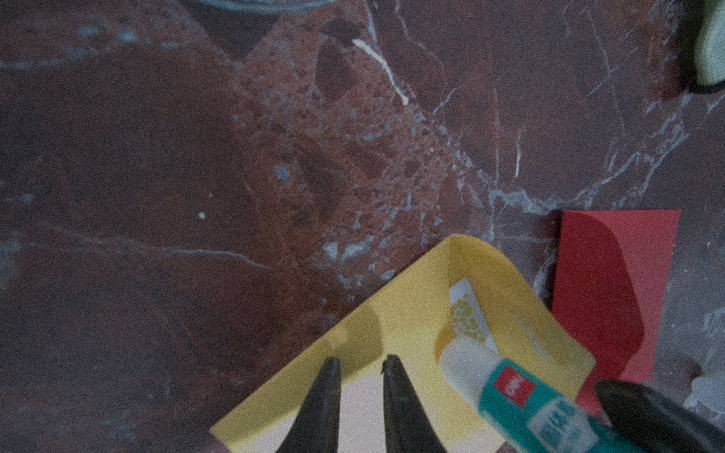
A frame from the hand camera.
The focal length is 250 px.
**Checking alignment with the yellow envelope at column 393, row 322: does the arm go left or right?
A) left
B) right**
B

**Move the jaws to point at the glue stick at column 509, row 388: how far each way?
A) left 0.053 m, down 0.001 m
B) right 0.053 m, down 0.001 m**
B

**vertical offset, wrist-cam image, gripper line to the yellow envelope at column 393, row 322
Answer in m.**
Up 0.009 m.

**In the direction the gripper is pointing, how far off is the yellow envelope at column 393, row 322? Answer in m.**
0.013 m.

